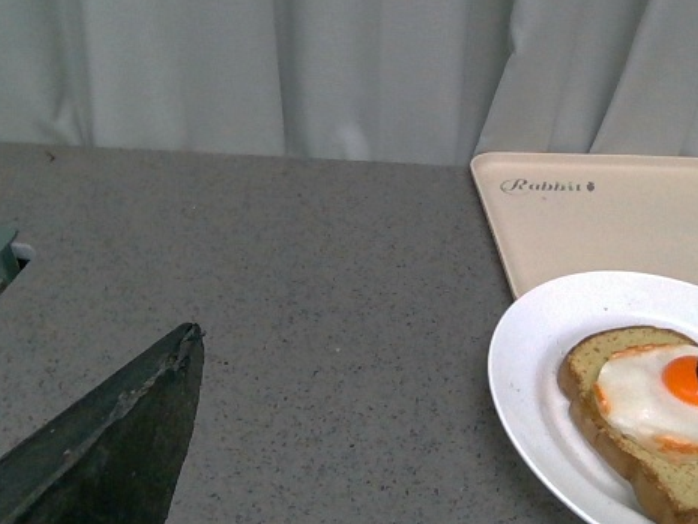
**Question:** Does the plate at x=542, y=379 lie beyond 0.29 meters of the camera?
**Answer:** Yes

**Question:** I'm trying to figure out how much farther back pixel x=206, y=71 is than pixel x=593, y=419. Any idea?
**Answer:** It's 0.266 meters deeper.

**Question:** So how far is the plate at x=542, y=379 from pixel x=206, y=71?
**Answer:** 0.440 meters or so.

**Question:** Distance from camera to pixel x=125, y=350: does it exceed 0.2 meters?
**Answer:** Yes

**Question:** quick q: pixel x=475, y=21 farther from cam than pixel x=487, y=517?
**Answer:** Yes

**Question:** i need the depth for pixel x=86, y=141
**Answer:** About 0.669 meters.

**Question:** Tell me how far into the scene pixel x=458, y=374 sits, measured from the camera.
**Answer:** I'd say 0.400 meters.

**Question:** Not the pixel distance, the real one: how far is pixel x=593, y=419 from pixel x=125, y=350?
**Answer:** About 0.303 meters apart.

